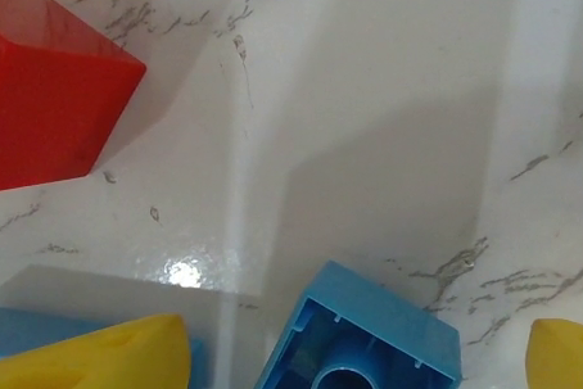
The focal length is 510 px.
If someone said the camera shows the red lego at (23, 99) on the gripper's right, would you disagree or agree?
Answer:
disagree
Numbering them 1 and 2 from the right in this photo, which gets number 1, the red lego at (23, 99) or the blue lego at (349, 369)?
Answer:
the blue lego
